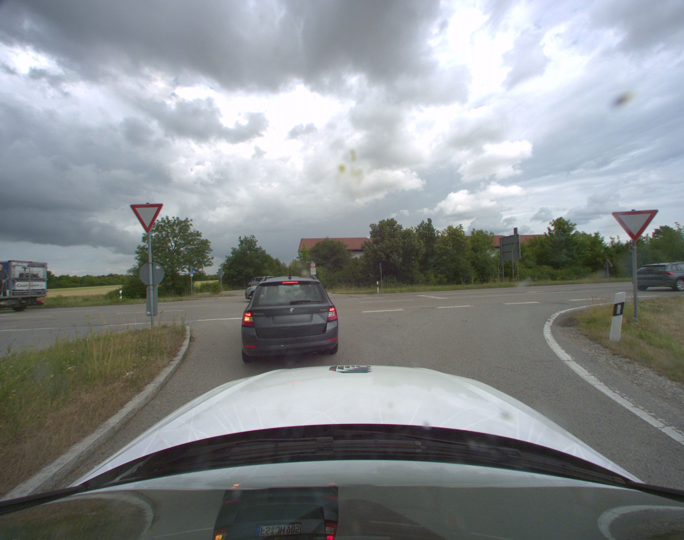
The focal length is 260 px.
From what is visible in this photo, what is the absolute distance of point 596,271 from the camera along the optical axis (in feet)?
116

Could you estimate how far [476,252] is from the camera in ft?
117

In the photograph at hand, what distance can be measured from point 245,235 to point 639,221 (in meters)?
44.9

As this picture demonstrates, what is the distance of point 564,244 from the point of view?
115 ft

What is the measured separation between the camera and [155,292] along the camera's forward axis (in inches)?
1028

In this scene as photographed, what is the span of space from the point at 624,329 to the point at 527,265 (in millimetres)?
33377

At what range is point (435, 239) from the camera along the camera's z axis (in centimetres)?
3750

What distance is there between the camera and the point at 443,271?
3331 cm

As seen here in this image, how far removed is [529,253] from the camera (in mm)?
33866

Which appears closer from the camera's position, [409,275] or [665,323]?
[665,323]

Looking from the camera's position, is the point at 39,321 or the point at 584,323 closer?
the point at 584,323

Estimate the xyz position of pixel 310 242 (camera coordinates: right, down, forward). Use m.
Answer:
(-7.57, -5.37, 53.56)

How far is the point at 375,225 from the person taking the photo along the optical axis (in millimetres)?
31287

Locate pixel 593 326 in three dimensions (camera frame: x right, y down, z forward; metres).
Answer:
(5.70, 1.32, 5.92)

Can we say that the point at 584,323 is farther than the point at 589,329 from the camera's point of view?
Yes

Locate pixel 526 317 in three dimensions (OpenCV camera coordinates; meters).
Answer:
(5.29, 1.43, 7.54)

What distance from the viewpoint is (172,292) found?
2708 cm

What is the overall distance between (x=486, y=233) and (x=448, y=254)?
920 cm

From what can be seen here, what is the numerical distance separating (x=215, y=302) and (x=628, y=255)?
48.7 m

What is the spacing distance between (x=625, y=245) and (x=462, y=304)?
131ft

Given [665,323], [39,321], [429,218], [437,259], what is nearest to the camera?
[665,323]

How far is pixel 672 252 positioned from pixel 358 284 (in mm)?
45900

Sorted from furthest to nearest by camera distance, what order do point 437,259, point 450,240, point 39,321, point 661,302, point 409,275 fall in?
point 437,259 > point 409,275 > point 450,240 > point 39,321 > point 661,302
